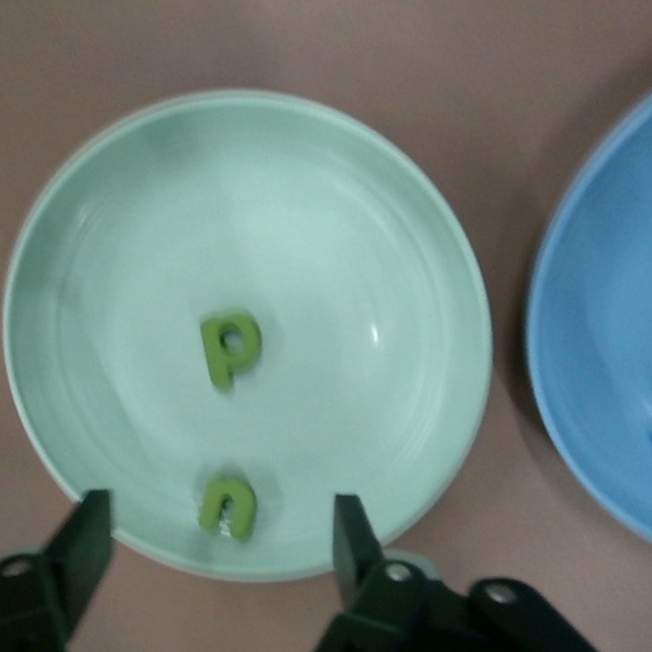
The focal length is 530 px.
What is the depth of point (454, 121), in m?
0.209
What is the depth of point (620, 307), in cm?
20.8
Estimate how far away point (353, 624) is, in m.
0.089
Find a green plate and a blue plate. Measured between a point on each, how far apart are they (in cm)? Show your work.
Green plate: pixel (258, 204), depth ≈ 22.1 cm
Blue plate: pixel (606, 336), depth ≈ 21.0 cm
Gap in the image plane ≈ 15.0 cm
Depth gap = 22.1 − 21.0 = 1.1 cm
Distance = √(gap in the image plane² + depth gap²) = √(15.0² + 1.1²) = 15.0 cm
